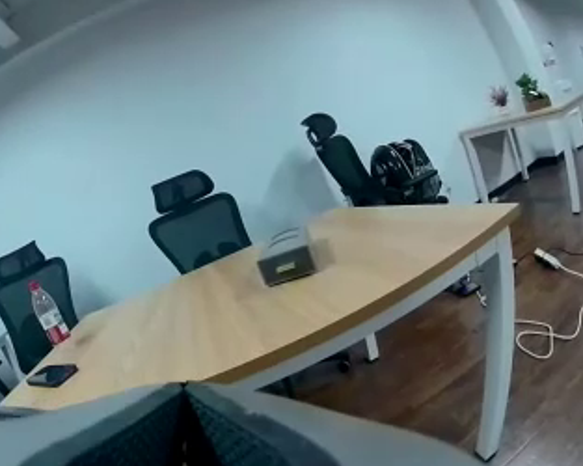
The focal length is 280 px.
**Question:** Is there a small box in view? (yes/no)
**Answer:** yes

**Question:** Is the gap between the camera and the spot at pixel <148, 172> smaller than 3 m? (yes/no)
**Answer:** yes

